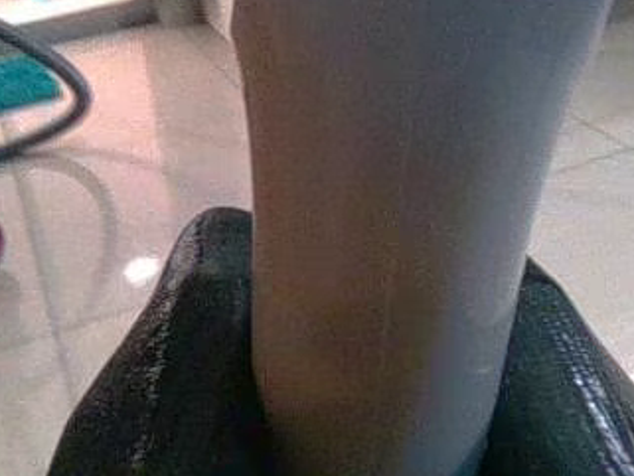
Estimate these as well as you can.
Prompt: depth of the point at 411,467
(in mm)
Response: 63 mm

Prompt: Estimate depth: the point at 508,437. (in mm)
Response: 63 mm

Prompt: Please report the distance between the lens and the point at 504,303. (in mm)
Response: 58 mm

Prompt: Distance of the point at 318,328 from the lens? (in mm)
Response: 57 mm

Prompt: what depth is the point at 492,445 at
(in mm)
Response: 64 mm

